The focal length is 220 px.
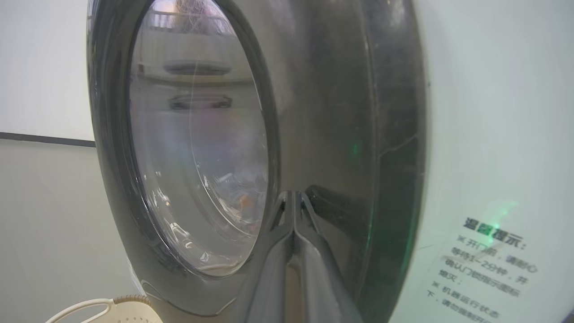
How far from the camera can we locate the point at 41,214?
26.08 inches

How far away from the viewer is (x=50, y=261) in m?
0.525

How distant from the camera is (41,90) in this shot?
96.7cm

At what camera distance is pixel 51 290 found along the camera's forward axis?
1.508ft

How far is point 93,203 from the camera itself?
29.78 inches

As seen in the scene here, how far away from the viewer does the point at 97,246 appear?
0.600 m

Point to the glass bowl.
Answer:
(197,134)

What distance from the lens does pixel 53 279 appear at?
0.484m

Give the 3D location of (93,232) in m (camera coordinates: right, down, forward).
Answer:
(-0.580, 0.216, 0.642)

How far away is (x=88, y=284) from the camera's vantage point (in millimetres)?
496
